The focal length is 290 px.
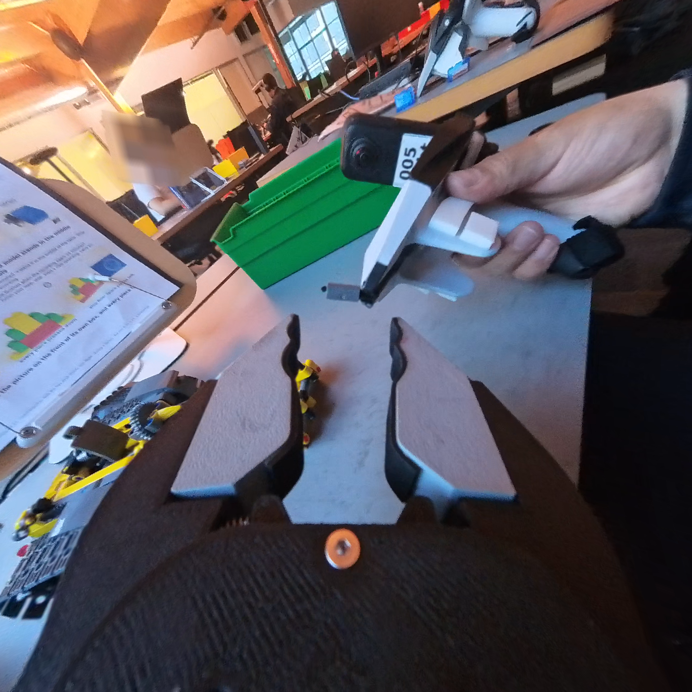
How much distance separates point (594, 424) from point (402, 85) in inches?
34.70

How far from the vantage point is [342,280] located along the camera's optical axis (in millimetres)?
375

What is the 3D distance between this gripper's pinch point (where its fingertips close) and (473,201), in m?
0.103

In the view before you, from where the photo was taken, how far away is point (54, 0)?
380.6cm

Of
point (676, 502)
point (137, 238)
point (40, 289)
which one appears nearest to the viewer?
point (676, 502)

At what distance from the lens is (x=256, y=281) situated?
46.0cm

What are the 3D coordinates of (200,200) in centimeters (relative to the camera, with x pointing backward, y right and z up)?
(-189.9, -95.1, 95.1)

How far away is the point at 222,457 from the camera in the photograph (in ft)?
0.226

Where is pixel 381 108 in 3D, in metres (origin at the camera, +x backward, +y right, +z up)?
(-0.609, 0.074, 0.498)

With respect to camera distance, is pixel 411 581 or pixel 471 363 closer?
pixel 411 581

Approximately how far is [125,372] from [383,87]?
1017 millimetres

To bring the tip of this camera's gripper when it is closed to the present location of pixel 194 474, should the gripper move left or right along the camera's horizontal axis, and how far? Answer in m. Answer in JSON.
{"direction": "left", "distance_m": 0.034}

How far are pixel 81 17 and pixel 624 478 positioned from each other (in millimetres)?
7182

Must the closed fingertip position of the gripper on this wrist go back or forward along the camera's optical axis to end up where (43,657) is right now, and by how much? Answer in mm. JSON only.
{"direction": "back", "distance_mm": 110}

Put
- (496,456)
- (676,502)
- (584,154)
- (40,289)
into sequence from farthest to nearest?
(40,289)
(676,502)
(584,154)
(496,456)

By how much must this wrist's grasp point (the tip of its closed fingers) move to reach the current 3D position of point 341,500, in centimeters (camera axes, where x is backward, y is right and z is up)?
(-2.8, -0.3, -11.1)

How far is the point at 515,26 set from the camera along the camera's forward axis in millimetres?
456

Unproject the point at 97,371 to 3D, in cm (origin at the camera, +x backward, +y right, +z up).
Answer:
(-33.4, -28.5, -2.9)

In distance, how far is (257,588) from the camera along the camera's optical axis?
0.045m

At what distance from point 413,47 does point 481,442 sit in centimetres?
511.4

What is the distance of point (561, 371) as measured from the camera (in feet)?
0.566

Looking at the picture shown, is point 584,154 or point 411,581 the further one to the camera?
point 584,154

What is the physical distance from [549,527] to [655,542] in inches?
8.62

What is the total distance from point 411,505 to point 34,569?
27.4cm

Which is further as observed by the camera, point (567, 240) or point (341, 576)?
point (567, 240)

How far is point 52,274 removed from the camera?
0.353 metres

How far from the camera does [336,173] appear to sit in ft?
1.229
